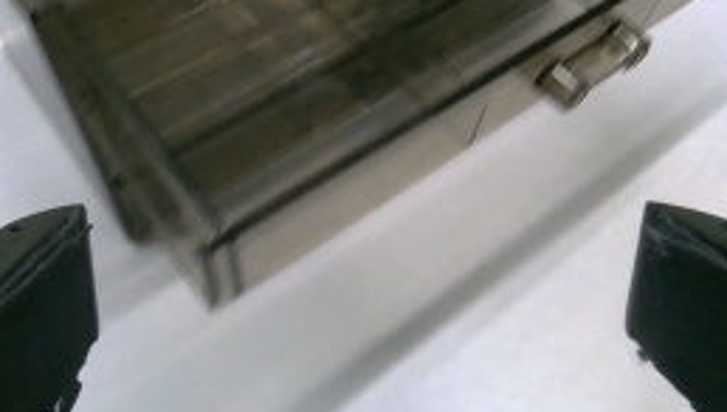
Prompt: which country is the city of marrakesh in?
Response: morocco

Prompt: Please tell me whether the point at 719,249 or the point at 474,232 is farther from the camera.
Response: I'd go with the point at 474,232.

Prompt: How far is the small handle at pixel 593,63 from where the picture was taken in centimeters?
Response: That's 16.5 cm.

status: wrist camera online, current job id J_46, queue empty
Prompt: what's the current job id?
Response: J_46

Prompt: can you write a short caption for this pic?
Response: a blurry close-up of a smoky see-through container between two dark gripper fingers.

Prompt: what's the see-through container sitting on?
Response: it's sitting on a pale, whitish surface.

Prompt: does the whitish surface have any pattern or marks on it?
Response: it looks mostly plain, with a soft grey diagonal band across it.

Prompt: Give me the range from the camera to the point at 491,334. Use centimeters.
Response: About 21.2 cm.

Prompt: depth from camera for the point at 722,210
Use centimeters.
Response: 24.8 cm or so.

